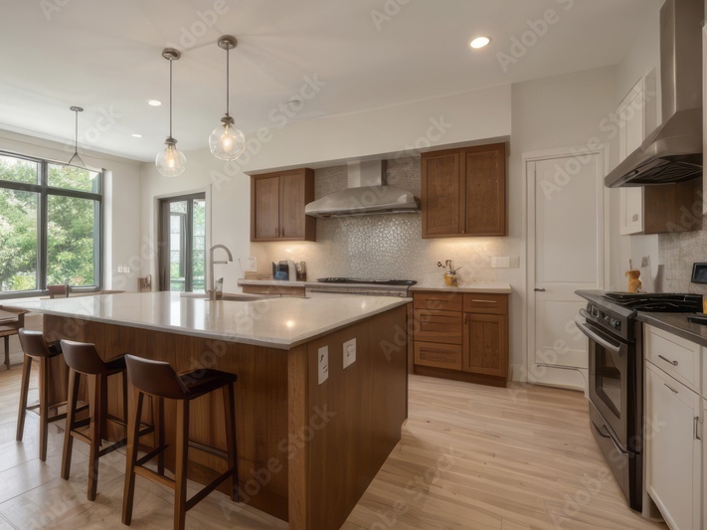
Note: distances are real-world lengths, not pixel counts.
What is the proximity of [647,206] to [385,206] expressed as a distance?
2170mm

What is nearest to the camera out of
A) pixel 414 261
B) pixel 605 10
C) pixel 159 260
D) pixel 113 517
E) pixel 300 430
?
pixel 300 430

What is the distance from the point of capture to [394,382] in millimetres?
2515

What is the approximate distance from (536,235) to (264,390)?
10.4 feet

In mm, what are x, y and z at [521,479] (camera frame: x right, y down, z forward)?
(928, 1205, 2208)

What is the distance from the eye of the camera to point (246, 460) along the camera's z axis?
185 cm

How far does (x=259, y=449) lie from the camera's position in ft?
5.98

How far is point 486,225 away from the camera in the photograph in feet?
12.9

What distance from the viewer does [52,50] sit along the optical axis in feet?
9.29

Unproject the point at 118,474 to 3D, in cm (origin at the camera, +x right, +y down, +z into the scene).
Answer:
(-136, 121, 209)

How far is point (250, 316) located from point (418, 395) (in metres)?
2.18

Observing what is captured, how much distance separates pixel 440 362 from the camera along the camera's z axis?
155 inches

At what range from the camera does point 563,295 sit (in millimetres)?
3769

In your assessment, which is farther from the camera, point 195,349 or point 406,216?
point 406,216

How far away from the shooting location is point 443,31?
2.85 meters

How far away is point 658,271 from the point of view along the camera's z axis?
2926 mm

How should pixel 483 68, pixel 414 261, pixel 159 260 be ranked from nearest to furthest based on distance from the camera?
pixel 483 68
pixel 414 261
pixel 159 260

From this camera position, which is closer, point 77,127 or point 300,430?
point 300,430

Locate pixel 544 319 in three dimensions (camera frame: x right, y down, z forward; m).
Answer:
(1.83, 0.53, 3.84)

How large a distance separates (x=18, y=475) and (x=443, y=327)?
3431mm

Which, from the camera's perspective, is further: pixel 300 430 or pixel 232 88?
pixel 232 88

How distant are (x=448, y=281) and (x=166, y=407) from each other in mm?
2942

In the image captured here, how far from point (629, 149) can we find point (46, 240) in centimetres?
666
